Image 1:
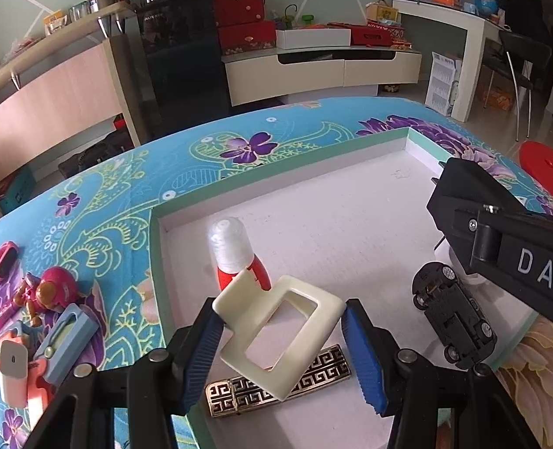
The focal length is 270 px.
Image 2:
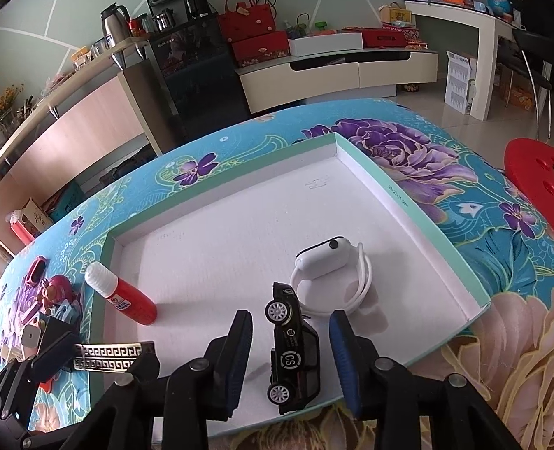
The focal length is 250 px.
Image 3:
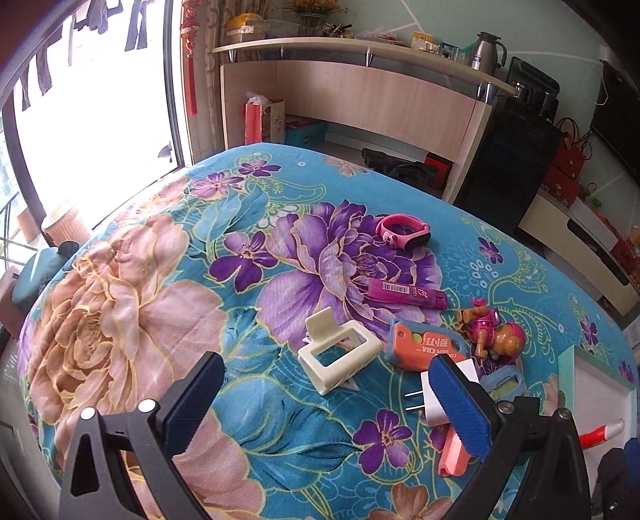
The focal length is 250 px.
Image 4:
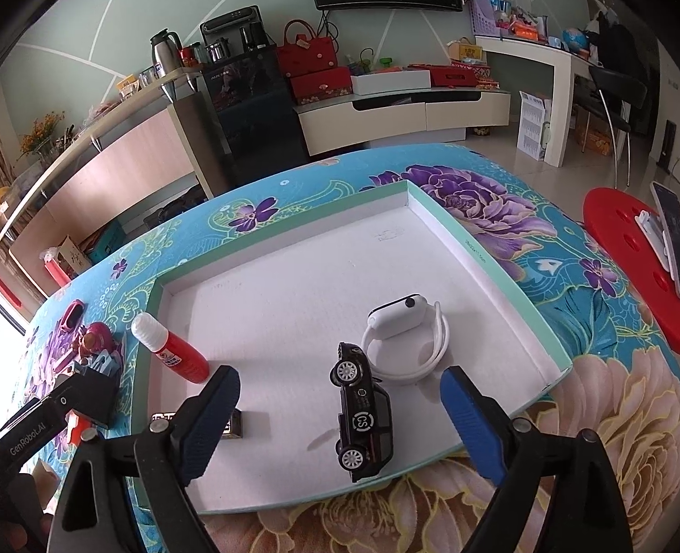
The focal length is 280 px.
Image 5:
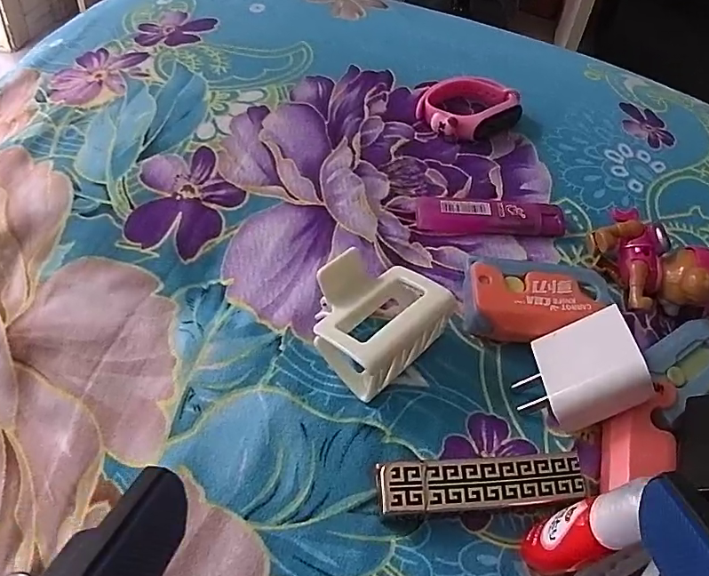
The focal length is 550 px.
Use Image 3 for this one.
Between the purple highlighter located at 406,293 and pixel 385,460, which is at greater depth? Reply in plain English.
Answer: the purple highlighter located at 406,293
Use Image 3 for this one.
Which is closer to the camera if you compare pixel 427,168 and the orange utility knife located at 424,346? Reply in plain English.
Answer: Looks like the orange utility knife located at 424,346.
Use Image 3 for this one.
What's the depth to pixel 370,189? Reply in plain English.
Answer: Approximately 34.3 centimeters.
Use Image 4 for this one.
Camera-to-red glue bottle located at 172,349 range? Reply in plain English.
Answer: It's roughly 15.8 centimeters from the lens.
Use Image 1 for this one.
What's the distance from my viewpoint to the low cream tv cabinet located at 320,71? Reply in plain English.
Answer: Around 124.9 centimeters.
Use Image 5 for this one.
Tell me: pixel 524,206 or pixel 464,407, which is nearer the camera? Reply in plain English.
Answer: Pretty sure it's pixel 464,407.
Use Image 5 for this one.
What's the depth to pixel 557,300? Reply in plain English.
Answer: Close to 23.6 centimeters.
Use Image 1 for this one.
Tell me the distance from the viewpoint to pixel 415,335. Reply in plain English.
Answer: Its depth is about 14.8 centimeters.
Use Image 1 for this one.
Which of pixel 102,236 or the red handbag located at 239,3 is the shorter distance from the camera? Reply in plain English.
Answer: Pixel 102,236.
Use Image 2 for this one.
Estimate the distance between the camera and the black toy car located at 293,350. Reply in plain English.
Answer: It's roughly 11.5 centimeters from the lens.
